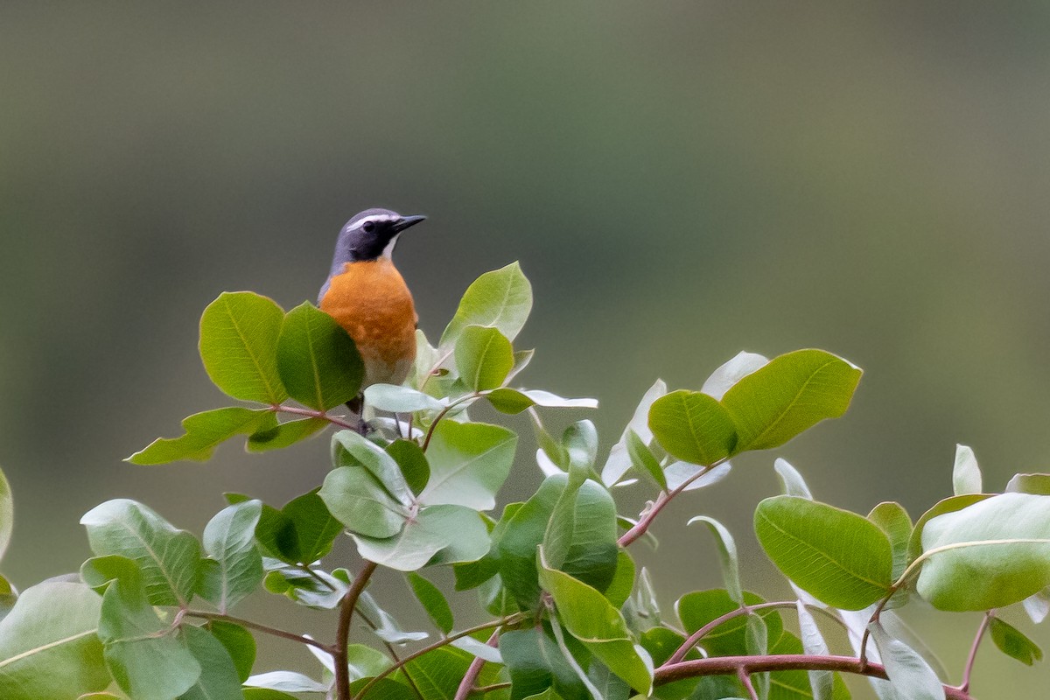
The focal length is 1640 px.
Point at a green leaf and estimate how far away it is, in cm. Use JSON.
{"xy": [205, 435], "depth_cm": 64.1}
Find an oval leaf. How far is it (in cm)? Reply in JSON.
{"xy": [788, 396], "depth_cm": 60.5}
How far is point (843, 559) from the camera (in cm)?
57.9
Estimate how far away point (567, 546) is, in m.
0.579
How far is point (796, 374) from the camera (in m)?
0.602
